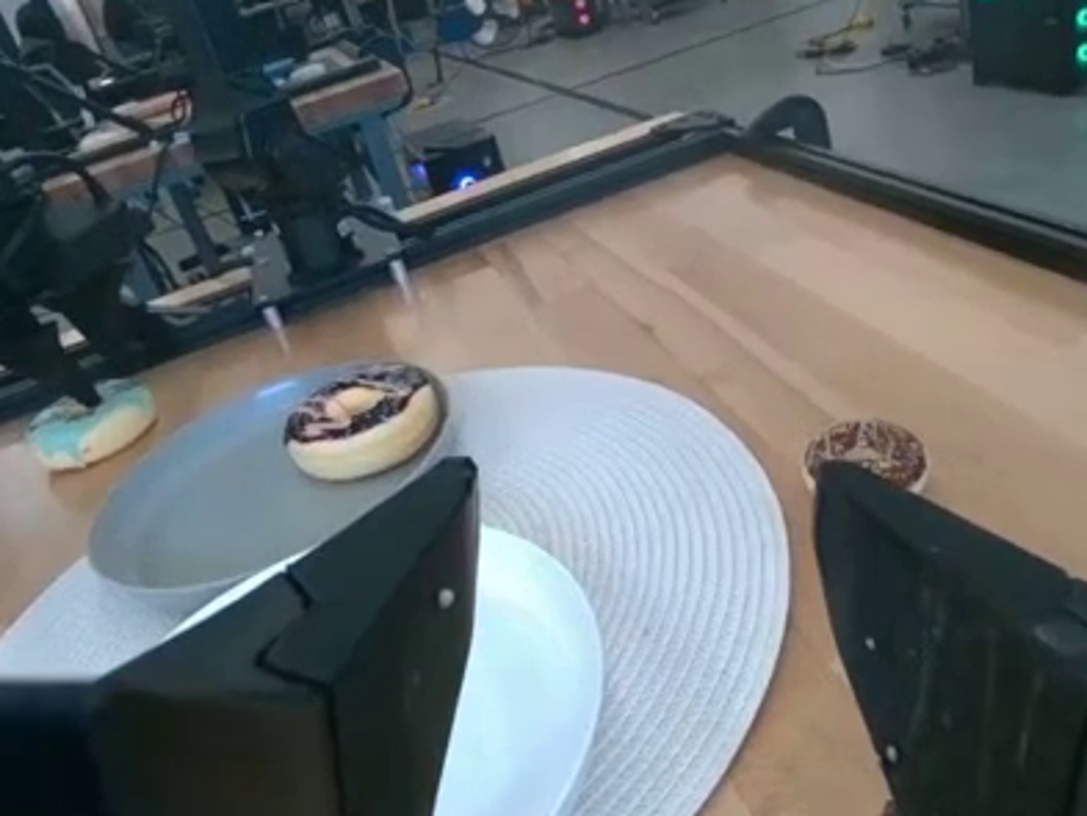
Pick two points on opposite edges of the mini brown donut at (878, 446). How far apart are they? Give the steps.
Actual size ≈ 4.8 cm
Edges: (806, 453), (928, 457)
Size in the image = √((928 - 806)² + (457 - 453)²) = 122 px
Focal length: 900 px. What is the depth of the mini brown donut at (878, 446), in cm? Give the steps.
Distance from the camera = focal length × actual size / size in the image = 900 × 4.8 / 122 = 35.4 cm
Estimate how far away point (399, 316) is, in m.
0.666
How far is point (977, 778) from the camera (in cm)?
7.3
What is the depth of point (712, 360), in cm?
48.4
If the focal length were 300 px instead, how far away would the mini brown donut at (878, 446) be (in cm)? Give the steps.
Distance from the camera = focal length × actual size / size in the image = 300 × 4.8 / 122 = 11.8 cm
